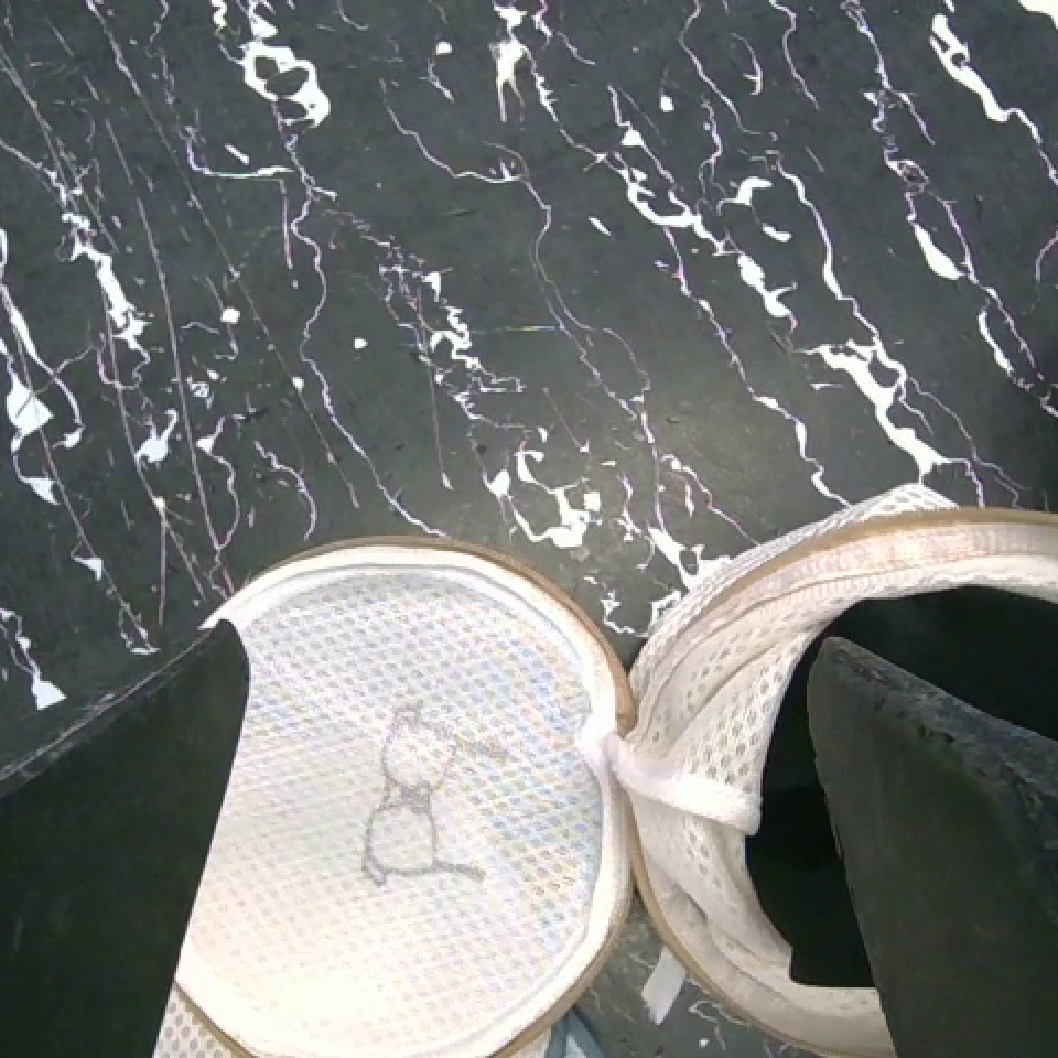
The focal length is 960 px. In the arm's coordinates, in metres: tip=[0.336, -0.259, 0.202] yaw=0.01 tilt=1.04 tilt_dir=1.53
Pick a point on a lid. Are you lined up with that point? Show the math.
Lid: at (411, 904)
Spot straight below the gripper: (487, 680)
Offset right in the image ≈ -0.024 m
Offset up in the image ≈ -0.070 m
Image right, in the arm's axes = (cos(yaw), sin(yaw)) = (cos(0.01), sin(0.01)) = (1.000, 0.010)
Image up, in the arm's axes = (-sin(yaw), cos(yaw)) = (-0.010, 1.000)
Move = offset right × image right + offset up × image up = -0.024 × (1.000, 0.010) + (-0.070) × (-0.010, 1.000) = (-0.023, -0.070) m
New position = tip + move = (0.336, -0.259) + (-0.023, -0.070) = (0.313, -0.329) m
Distance to move = √((-0.023)² + (-0.070)²) = 0.074 m
Lined up (within 0.02 m)? 0.074 ≥ 0.02, so no
